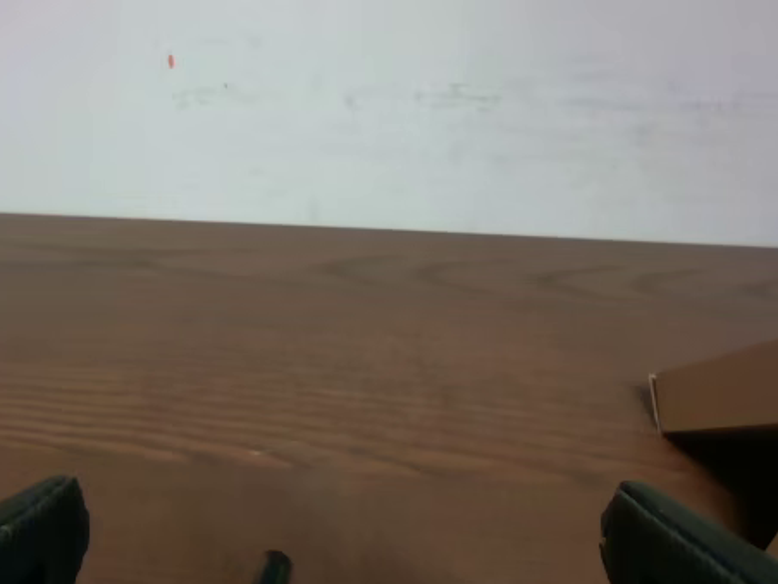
From the viewpoint of this photo, the cardboard @ <756, 393> is 28 cm away.
To reach the cardboard @ <756, 393>, the hand has to go right.
